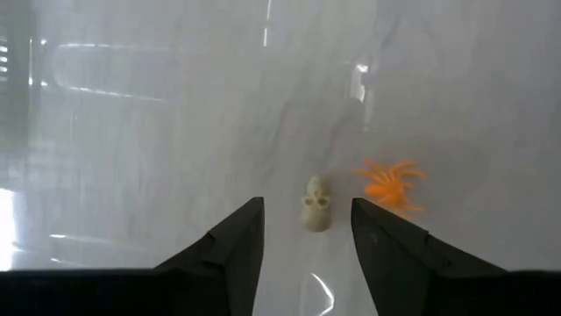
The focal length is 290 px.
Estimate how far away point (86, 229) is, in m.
0.157
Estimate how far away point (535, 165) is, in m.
0.123
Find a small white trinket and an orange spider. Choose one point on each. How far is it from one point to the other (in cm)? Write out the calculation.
Small white trinket: at (316, 201), depth: about 13.2 cm
Orange spider: at (387, 188), depth: about 13.1 cm
Gap across the image: about 3.3 cm
Depth gap = 13.2 - 13.1 = 0.1 cm
Total distance = sqrt(gap across the image^2 + depth gap^2) = sqrt(3.3^2 + 0.1^2) = 3.3 cm
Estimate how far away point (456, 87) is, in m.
0.123
